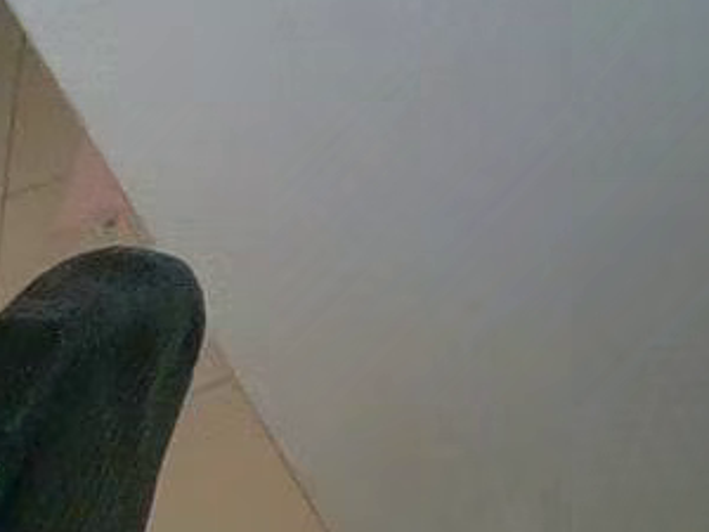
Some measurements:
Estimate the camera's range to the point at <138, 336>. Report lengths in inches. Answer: About 3.5 inches.
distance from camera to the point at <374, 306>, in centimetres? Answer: About 49.6 centimetres.
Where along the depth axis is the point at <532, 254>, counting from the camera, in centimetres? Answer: About 49.7 centimetres.
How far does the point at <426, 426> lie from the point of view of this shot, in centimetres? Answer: About 57.5 centimetres.
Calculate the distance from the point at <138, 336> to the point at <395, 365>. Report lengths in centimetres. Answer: About 44.8 centimetres.
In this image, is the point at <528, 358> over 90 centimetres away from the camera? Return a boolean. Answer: False
